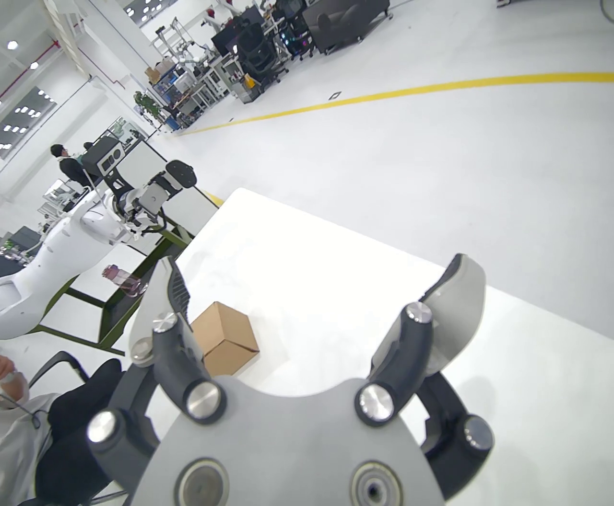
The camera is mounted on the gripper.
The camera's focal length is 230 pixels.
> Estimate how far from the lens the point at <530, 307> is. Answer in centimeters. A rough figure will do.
22 cm
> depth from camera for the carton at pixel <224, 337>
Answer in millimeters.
340 mm
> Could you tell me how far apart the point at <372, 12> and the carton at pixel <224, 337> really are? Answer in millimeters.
3843 mm
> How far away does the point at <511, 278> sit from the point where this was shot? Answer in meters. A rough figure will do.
0.73 m
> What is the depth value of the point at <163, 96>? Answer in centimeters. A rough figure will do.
419 cm
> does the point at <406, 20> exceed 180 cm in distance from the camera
yes
